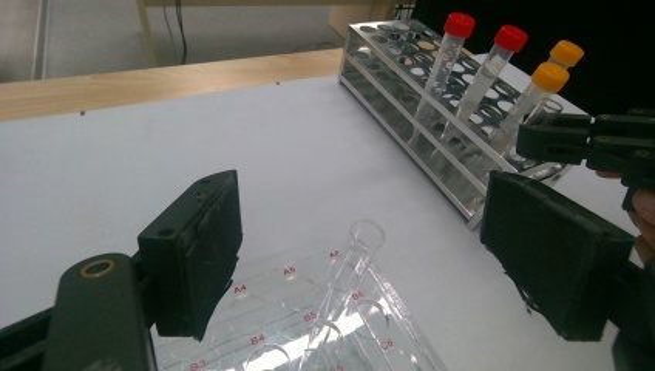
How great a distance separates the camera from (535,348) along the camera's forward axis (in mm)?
224

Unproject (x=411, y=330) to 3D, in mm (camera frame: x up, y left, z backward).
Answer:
(-64, -38, -148)

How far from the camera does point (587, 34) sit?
89.3cm

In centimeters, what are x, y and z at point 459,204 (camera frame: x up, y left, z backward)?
(-1.7, -11.6, -29.0)

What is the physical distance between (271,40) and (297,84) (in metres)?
1.726

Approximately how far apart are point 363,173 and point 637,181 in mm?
190

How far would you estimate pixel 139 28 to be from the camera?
6.013 ft

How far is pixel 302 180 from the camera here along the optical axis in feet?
0.971

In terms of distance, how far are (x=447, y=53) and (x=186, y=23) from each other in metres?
2.046

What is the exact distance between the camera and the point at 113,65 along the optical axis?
1.558 metres

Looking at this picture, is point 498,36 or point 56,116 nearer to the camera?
point 498,36

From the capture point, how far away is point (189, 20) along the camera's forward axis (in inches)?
76.78

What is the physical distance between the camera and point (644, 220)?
0.197m

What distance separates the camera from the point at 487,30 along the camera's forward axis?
3.839 ft

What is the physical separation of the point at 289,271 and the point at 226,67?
14.17 inches

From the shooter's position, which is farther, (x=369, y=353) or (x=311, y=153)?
(x=311, y=153)

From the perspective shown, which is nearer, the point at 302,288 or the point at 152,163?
the point at 302,288
